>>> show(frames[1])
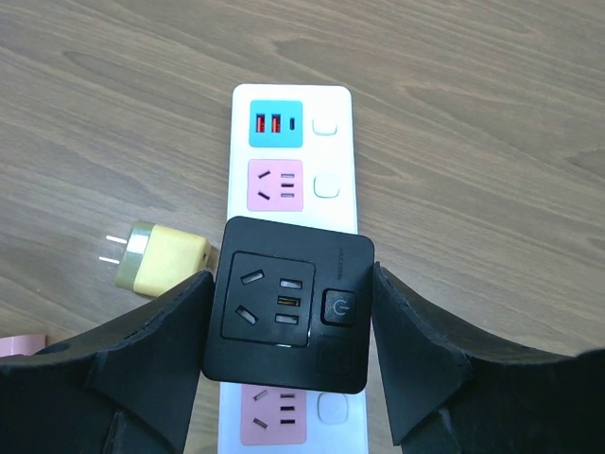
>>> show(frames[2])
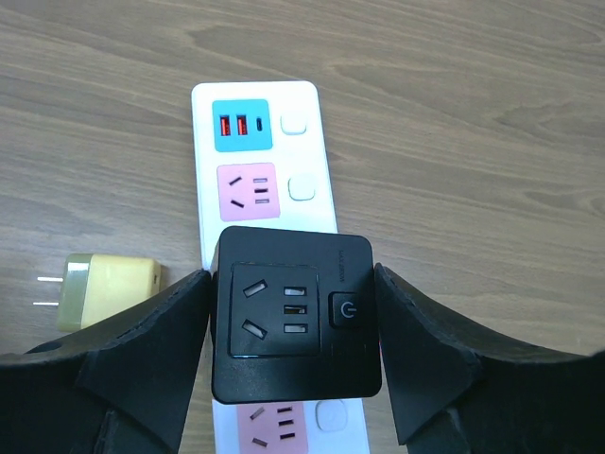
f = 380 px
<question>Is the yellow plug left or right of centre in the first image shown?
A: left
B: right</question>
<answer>A: left</answer>
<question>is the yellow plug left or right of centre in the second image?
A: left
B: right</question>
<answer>A: left</answer>
